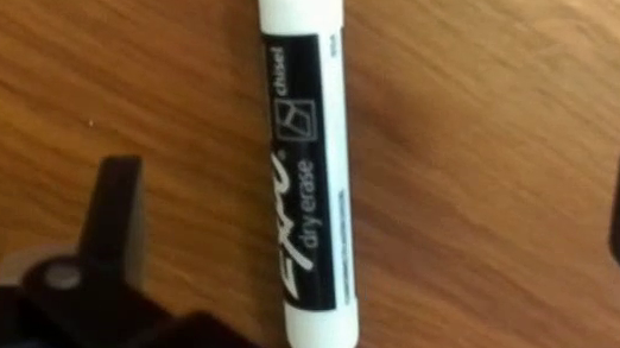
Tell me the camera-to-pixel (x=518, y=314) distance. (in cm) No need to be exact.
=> 23 centimeters.
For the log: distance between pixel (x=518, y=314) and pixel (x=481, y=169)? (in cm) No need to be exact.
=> 4 centimeters.
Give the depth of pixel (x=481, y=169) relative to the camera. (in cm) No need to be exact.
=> 22 centimeters.
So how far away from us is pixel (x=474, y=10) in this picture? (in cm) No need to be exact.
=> 21 centimeters.
